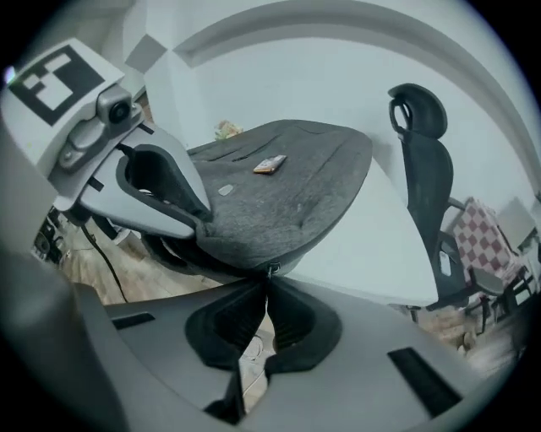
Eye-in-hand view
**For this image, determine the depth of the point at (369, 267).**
12.1 centimeters.

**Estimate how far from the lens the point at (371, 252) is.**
I'd say 13.4 centimeters.

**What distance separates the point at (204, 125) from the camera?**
I'd estimate 80.6 centimeters.

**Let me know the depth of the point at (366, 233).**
The point at (366, 233) sits about 15.6 centimeters away.

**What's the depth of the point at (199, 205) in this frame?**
Maybe 11.6 centimeters.

